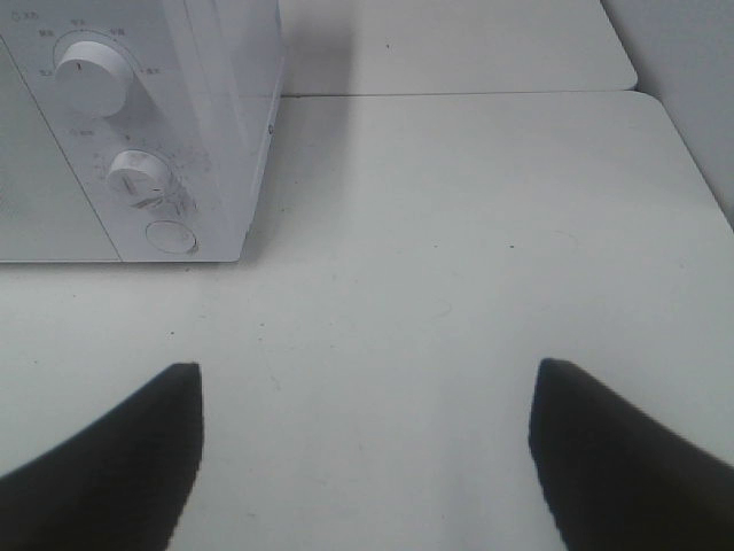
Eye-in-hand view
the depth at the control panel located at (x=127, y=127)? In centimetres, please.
I'd estimate 35.0 centimetres.
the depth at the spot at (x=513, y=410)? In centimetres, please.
I'd estimate 37.4 centimetres.
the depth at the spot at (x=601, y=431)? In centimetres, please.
I'd estimate 9.1 centimetres.
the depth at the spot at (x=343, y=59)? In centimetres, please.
I'd estimate 66.1 centimetres.
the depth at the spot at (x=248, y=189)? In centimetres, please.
I'd estimate 46.0 centimetres.
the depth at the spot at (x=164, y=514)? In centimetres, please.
I'd estimate 10.0 centimetres.
